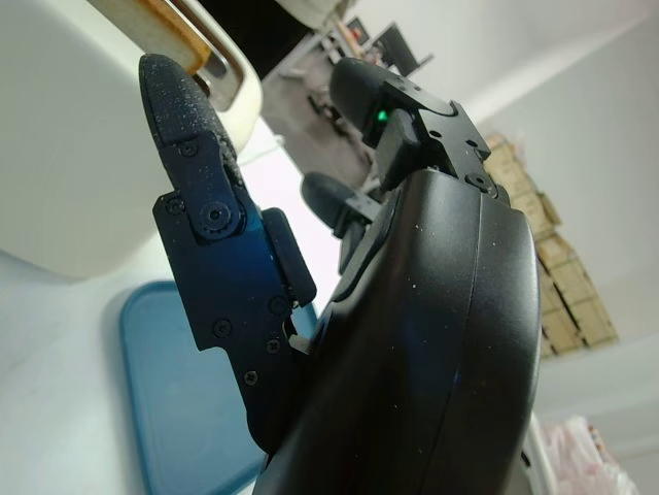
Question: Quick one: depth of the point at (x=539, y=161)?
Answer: Its depth is about 3.53 meters.

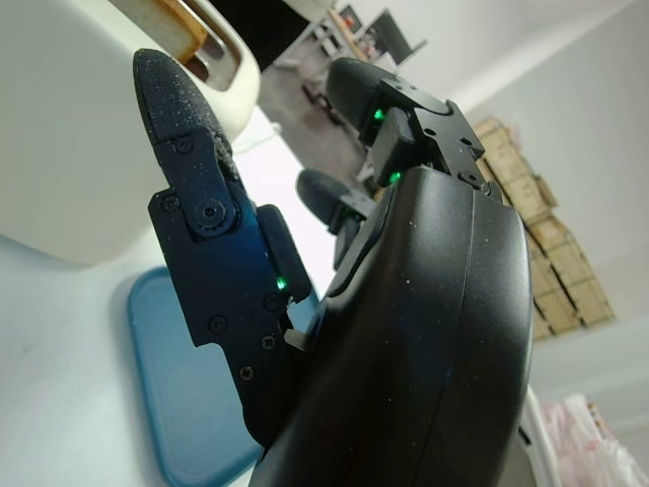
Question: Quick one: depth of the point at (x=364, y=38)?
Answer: Its depth is about 3.55 meters.

